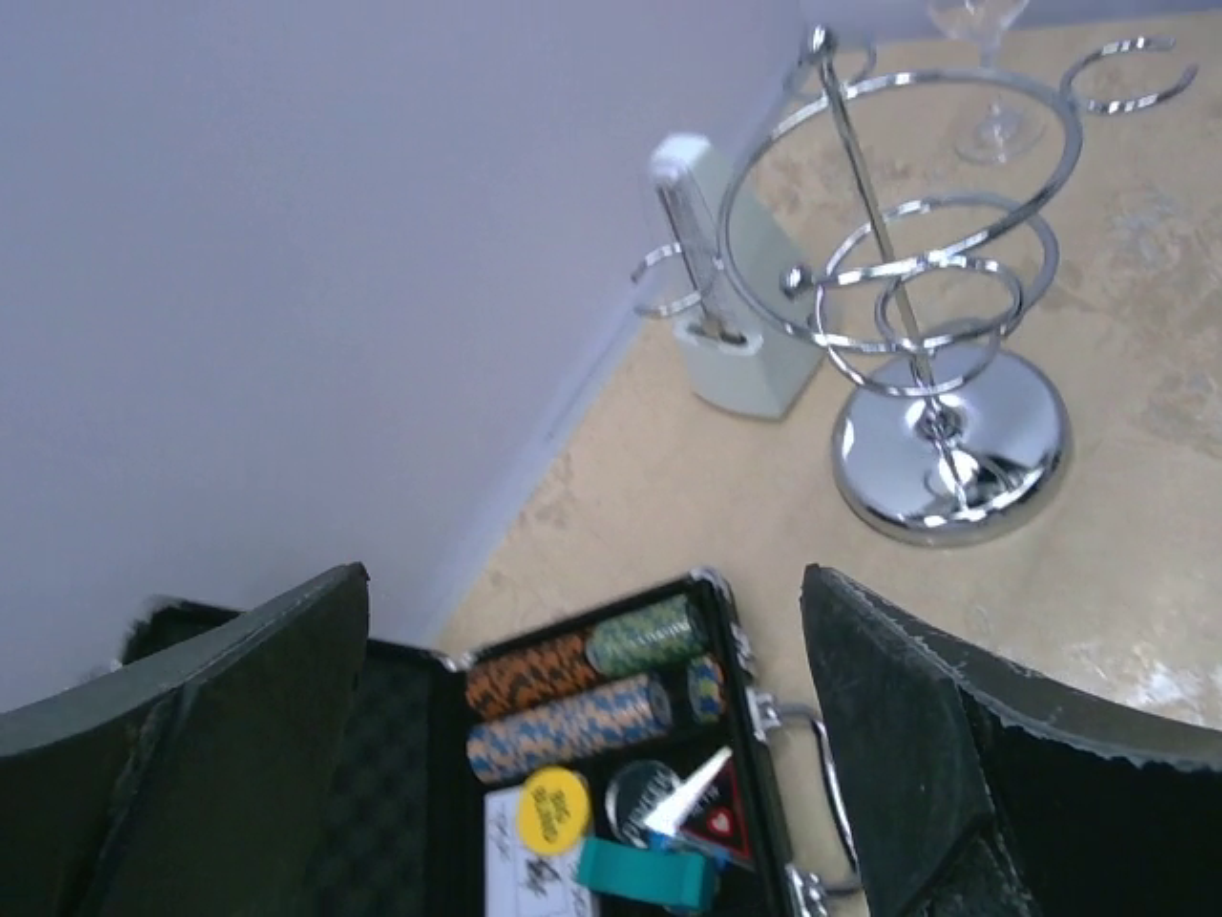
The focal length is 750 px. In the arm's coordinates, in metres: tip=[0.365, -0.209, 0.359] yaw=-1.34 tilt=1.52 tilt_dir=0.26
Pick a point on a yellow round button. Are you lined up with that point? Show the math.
Yellow round button: at (554, 810)
Going straight down, the gripper lands at: (925, 865)
Error right in the picture ≈ -0.204 m
Error up in the picture ≈ 0.043 m
Picture right, in the arm's axes = (cos(yaw), sin(yaw)) = (cos(-1.34), sin(-1.34)) = (0.229, -0.973)
Picture up, in the arm's axes = (-sin(yaw), cos(yaw)) = (0.973, 0.229)
Move = error right × picture right + error up × picture up = -0.204 × (0.229, -0.973) + 0.043 × (0.973, 0.229) = (-0.005, 0.208) m
Target = tip + move = (0.365, -0.209) + (-0.005, 0.208) = (0.360, -0.001) m
Distance to move = √((-0.005)² + 0.208²) = 0.208 m
Lined up (within 0.02 m)? 0.208 ≥ 0.02, so no
